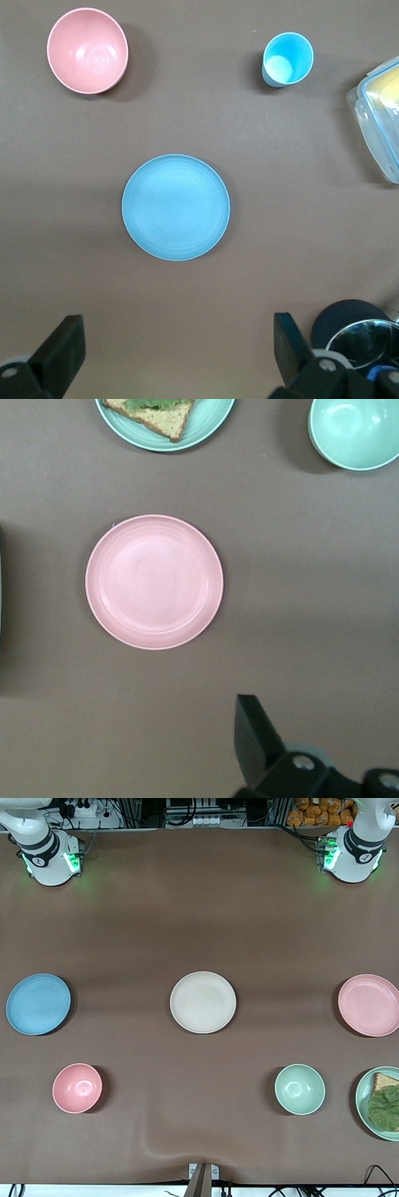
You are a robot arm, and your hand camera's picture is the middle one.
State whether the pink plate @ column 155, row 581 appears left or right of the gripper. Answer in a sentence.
With respect to the fingers, the pink plate @ column 155, row 581 is located on the right.
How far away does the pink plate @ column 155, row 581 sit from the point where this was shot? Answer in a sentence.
From the lens, the pink plate @ column 155, row 581 is about 60.4cm away.
